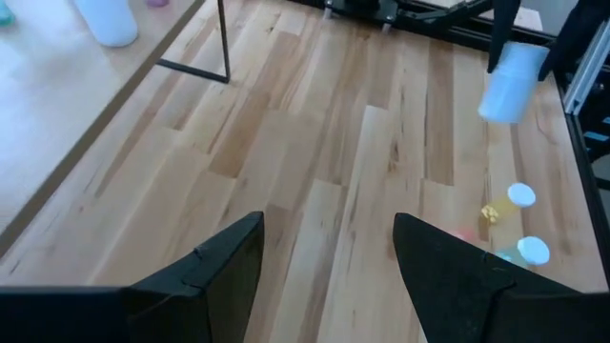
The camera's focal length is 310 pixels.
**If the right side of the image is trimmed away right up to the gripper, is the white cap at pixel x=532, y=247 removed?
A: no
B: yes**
B

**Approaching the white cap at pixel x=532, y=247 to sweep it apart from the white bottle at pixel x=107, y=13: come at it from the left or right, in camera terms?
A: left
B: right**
A

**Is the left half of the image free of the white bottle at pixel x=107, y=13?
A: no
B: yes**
A

